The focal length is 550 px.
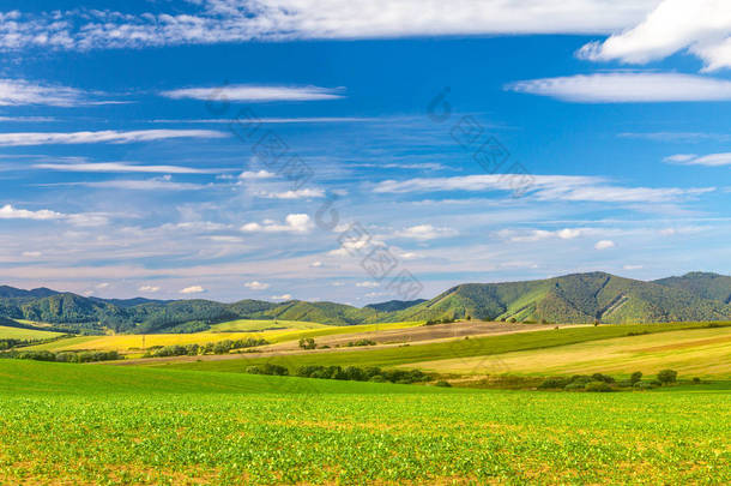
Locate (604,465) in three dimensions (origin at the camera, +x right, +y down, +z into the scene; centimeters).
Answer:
(1145, 1062, 2636)

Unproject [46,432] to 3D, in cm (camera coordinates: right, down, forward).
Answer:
(-1696, 1006, 2923)

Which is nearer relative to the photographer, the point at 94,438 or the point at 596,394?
the point at 94,438

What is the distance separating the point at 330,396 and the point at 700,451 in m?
42.3

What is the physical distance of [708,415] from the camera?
1837 inches

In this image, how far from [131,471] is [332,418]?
64.6 ft

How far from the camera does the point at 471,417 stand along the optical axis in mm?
43219

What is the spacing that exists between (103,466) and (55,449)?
12.6ft

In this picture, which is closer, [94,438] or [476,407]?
[94,438]

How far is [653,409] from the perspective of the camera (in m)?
52.4

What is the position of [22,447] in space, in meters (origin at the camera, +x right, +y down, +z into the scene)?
(-16.03, 9.51, 25.70)

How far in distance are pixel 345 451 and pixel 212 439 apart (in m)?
7.31

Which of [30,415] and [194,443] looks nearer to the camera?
[194,443]

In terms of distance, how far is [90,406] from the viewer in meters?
43.1

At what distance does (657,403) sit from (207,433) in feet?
161

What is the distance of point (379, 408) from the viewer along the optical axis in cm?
4878

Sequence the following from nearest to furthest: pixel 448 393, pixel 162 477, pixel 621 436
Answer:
pixel 162 477
pixel 621 436
pixel 448 393

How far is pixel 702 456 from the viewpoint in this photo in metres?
28.5

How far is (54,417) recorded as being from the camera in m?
34.7

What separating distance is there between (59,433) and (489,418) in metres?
29.4

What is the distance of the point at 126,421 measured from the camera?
3356 centimetres

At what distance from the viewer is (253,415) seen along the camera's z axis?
132ft

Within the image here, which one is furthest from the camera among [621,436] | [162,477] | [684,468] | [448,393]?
[448,393]
